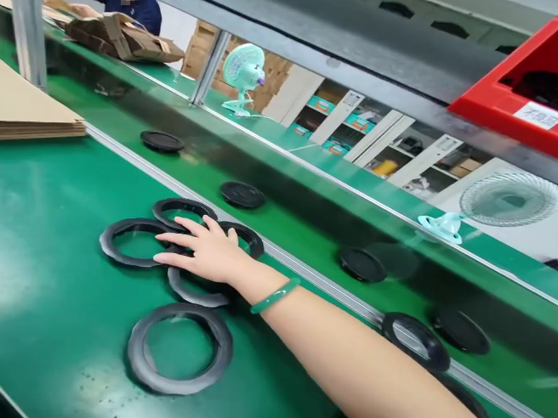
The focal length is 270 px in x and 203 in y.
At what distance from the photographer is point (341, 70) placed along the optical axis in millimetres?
365

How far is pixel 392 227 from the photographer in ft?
3.595

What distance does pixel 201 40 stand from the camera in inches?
58.48

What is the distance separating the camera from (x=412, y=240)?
1.151m

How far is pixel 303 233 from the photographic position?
2.066ft

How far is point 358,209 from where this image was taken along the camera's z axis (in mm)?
1053

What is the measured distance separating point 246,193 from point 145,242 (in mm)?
306

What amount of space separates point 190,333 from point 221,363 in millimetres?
58

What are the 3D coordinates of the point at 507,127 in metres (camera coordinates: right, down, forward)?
(0.226, -0.108, 0.321)

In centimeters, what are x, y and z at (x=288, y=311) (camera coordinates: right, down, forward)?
(1.0, 15.6, 30.2)

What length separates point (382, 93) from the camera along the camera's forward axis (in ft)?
1.203

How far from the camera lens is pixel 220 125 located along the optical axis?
1.043 meters

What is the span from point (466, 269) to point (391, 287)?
52.1 cm

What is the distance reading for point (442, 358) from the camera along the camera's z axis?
471 millimetres

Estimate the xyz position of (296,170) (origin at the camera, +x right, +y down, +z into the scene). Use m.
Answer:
(0.052, -0.176, 0.964)

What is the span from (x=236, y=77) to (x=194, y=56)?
23.43 inches
